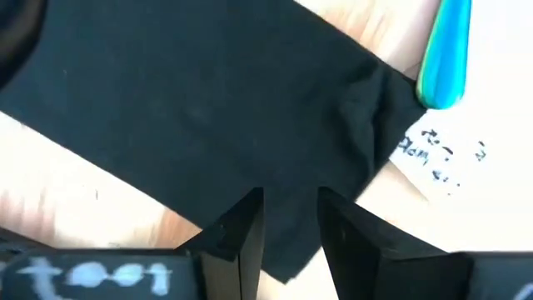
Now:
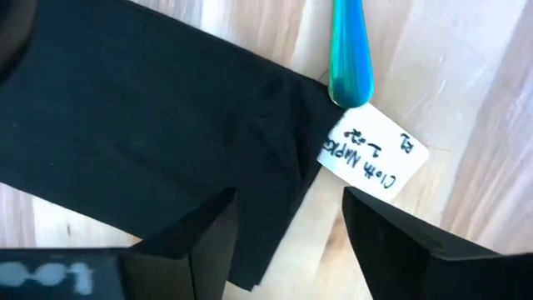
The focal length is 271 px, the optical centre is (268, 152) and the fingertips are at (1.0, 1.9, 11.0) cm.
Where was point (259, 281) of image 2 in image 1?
[296, 273]
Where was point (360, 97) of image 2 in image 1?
[446, 101]
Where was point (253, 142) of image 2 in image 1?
[326, 127]
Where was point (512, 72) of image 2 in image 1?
out of view
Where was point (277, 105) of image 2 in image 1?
[361, 92]
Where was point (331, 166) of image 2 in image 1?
[400, 164]
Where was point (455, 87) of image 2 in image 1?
out of view
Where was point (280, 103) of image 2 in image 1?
[364, 91]
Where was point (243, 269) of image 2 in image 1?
[284, 259]
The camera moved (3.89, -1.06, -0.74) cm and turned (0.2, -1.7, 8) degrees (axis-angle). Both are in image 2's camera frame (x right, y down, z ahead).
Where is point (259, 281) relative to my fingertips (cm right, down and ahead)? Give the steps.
In image 1: (296, 273)
Lens distortion: small
With the camera's turn undone = (296, 273) rotated by (-0.2, 1.7, -8) degrees = (321, 269)
Shift in x = 321 - 259 = 62 px
Pixels from centre = 321 - 268 = 53 px
Depth = (focal length * move right - pixels from centre * move ahead) / shift = (271 * 3.89 - 53 * (-0.74)) / 62 = (1054.19 - (-39.22)) / 62 = 1093.41 / 62 = 17.6 cm
Right of the camera = (x - centre x) * depth / focal length = (259 - 268) * 17.6 / 271 = -0.6 cm
Down from the camera = (y - centre y) * depth / focal length = (281 - 152) * 17.6 / 271 = 8.4 cm
Offset = (right, down, depth) - fingertips = (-0.6, 8.4, 17.6) - (1.0, 1.9, 11.0) = (-1.6, 6.5, 6.6) cm
Would the fingertips close on that exact spot? no
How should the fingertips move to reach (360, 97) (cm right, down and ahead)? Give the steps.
In image 1: (446, 101)
Lens distortion: small
With the camera's turn undone = (446, 101) rotated by (-0.2, 1.7, -8) degrees = (449, 76)
Shift in x = 449 - 360 = 89 px
Pixels from centre = 449 - 268 = 181 px
Depth = (focal length * move right - pixels from centre * move ahead) / shift = (271 * 3.89 - 181 * (-0.74)) / 89 = (1054.19 - (-133.94)) / 89 = 1188.13 / 89 = 13.3 cm
Right of the camera = (x - centre x) * depth / focal length = (360 - 268) * 13.3 / 271 = 4.5 cm
Down from the camera = (y - centre y) * depth / focal length = (97 - 152) * 13.3 / 271 = -2.7 cm
Offset = (right, down, depth) - fingertips = (4.5, -2.7, 13.3) - (1.0, 1.9, 11.0) = (3.5, -4.6, 2.3) cm
Would the fingertips close on that exact spot? no
